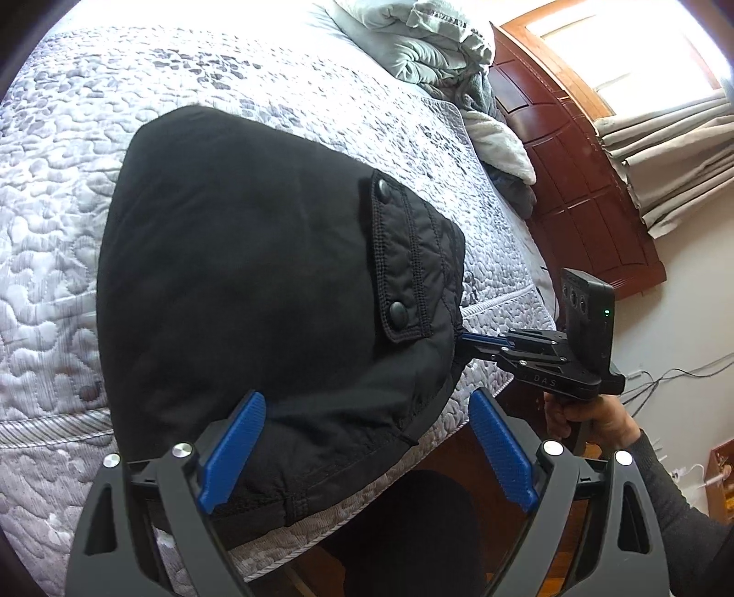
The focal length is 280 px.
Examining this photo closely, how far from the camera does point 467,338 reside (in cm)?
23.9

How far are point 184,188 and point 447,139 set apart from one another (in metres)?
0.773

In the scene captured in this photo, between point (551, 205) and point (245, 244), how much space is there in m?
1.272

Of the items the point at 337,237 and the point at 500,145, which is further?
the point at 500,145

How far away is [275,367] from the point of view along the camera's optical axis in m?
0.127

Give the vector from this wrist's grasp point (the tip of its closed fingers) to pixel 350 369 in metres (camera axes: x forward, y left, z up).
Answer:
(0.025, 0.009, 0.003)

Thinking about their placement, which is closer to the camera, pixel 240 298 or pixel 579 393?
pixel 240 298

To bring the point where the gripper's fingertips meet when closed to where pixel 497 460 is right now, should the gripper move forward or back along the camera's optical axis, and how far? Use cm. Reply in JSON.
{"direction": "back", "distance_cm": 4.9}

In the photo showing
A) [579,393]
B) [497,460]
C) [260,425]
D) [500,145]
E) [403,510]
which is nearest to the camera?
[497,460]

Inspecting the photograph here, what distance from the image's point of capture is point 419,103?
639 millimetres

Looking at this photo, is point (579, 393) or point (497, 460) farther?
point (579, 393)

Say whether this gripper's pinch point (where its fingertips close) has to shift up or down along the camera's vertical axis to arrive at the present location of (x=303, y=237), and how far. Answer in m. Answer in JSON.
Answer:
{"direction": "up", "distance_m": 0.072}

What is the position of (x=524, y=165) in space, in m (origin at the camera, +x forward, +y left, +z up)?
(0.782, -0.553, 0.517)

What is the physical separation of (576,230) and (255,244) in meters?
1.268

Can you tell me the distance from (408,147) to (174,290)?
508mm

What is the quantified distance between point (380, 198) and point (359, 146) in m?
0.238

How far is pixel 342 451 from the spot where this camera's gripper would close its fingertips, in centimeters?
4.7

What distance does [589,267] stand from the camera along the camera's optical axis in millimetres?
900

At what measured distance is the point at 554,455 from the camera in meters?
0.061

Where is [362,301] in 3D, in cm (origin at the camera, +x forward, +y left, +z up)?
(16.0, 0.3, 0.6)

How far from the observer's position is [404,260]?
0.185 m

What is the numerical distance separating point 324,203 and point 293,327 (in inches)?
2.79

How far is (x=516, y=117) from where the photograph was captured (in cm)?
97.7

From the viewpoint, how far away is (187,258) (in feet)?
0.336

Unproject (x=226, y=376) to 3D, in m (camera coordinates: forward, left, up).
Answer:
(0.111, 0.062, -0.029)

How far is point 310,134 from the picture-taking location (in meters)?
0.296

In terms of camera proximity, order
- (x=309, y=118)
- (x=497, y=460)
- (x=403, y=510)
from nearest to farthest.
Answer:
(x=497, y=460), (x=403, y=510), (x=309, y=118)
